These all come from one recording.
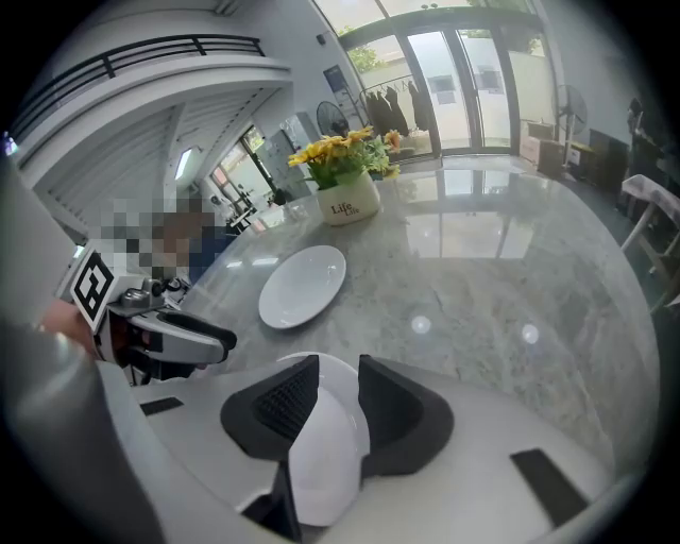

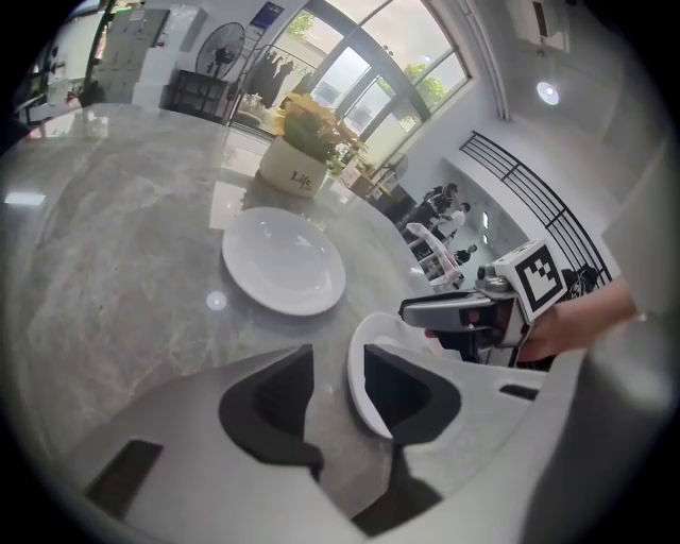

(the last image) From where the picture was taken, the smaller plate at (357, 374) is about 5.4 inches away.
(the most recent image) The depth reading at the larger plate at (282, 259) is 7.2 inches.
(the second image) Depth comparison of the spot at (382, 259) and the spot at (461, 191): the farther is the spot at (461, 191).
